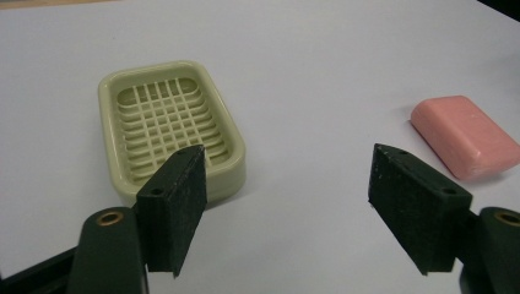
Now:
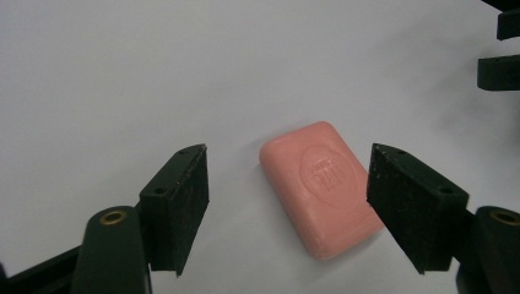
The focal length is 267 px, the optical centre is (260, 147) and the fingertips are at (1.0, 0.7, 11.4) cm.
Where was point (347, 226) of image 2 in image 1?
[494, 151]
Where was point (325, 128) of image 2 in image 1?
[463, 99]
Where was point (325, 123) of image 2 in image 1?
[462, 96]
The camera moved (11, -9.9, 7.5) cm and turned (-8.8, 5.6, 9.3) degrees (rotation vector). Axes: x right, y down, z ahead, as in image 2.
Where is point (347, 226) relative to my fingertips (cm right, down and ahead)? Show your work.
In image 1: (494, 151)
Lens distortion: small
Corrected for the turn = (494, 151) rotated by (8.8, -5.6, -9.3) degrees = (450, 77)
Parallax in y = 77 - 226 = -149 px
Pixels from centre = 77 - 147 = -70 px
Depth = (focal length * move down - pixels from centre * move ahead) / parallax = (267 * (-9.9) - (-70) * 7.5) / (-149) = (-2643.3 - (-525)) / (-149) = -2118.3 / (-149) = 14.2 cm
Right of the camera = (x - centre x) * depth / focal length = (347 - 260) * 14.2 / 267 = 4.6 cm
Down from the camera = (y - centre y) * depth / focal length = (226 - 147) * 14.2 / 267 = 4.2 cm
From the fingertips = (right, down, depth) - fingertips = (4.6, 4.2, 14.2) - (1.0, 0.7, 11.4) = (3.6, 3.5, 2.8) cm
Would closing now pinch that exact spot? no
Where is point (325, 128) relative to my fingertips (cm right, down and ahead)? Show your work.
In image 1: (463, 99)
Lens distortion: small
Corrected for the turn = (463, 99) rotated by (8.8, -5.6, -9.3) degrees = (420, 30)
Parallax in y = 30 - 128 = -98 px
Pixels from centre = 30 - 147 = -117 px
Depth = (focal length * move down - pixels from centre * move ahead) / parallax = (267 * (-9.9) - (-117) * 7.5) / (-98) = (-2643.3 - (-877.5)) / (-98) = -1765.8 / (-98) = 18.0 cm
Right of the camera = (x - centre x) * depth / focal length = (325 - 260) * 18.0 / 267 = 4.4 cm
Down from the camera = (y - centre y) * depth / focal length = (128 - 147) * 18.0 / 267 = -1.3 cm
From the fingertips = (right, down, depth) - fingertips = (4.4, -1.3, 18.0) - (1.0, 0.7, 11.4) = (3.4, -2.0, 6.6) cm
Would closing now pinch that exact spot? no
